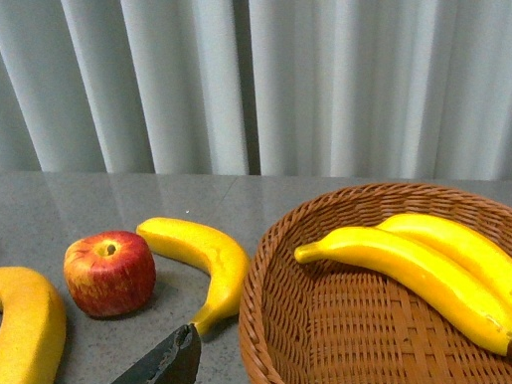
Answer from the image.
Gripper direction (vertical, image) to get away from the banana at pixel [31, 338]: up.
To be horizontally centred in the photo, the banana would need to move right.
